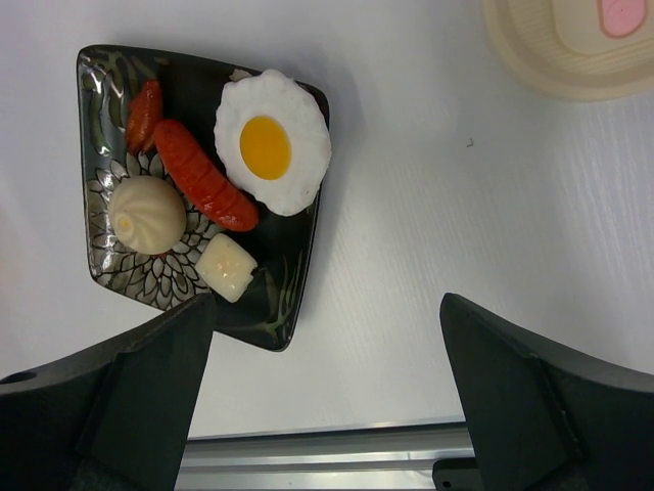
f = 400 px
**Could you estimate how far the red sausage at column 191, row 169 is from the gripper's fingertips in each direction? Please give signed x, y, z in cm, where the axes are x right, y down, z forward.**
(-9.1, -7.3, 11.6)

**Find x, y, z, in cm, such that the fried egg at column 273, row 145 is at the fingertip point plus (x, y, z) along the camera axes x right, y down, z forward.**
(-3.4, -8.3, 9.6)

